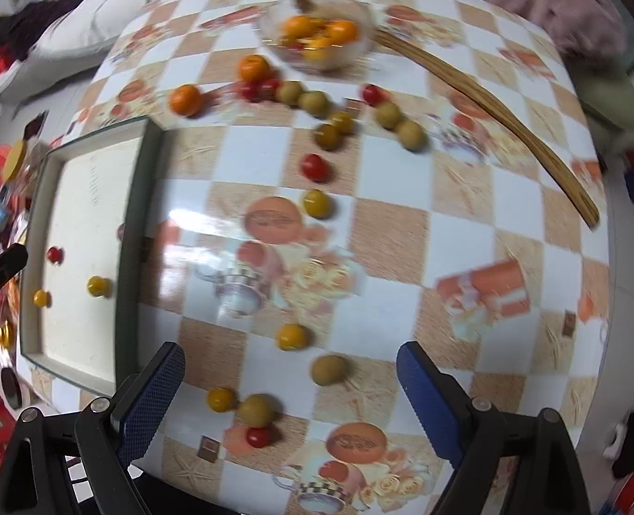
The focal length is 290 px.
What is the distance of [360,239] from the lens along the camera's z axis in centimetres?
22.8

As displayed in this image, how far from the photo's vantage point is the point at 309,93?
0.753 feet

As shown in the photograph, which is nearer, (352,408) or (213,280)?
(352,408)

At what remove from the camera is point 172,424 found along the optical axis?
211 mm

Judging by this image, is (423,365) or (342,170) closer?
(423,365)

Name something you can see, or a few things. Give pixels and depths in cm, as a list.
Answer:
- red tomato [257,436]: 19.1 cm
- green fruit [257,408]: 19.2 cm
- tray [131,239]: 22.2 cm
- yellow tomato [220,399]: 20.1 cm

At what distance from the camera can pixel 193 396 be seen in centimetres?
21.7

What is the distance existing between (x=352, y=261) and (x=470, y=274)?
10.3 cm

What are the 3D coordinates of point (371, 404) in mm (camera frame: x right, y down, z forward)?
(47, 118, 207)

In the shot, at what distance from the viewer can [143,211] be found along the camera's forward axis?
0.238 meters

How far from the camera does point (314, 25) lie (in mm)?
241

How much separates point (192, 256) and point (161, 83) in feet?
0.814

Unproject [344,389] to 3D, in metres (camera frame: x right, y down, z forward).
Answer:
(0.023, 0.105, 0.211)

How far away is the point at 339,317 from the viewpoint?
220 millimetres

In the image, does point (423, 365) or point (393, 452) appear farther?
point (393, 452)

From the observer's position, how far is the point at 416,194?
0.757 ft

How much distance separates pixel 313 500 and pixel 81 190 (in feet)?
1.414

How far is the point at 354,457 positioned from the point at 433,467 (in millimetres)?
77
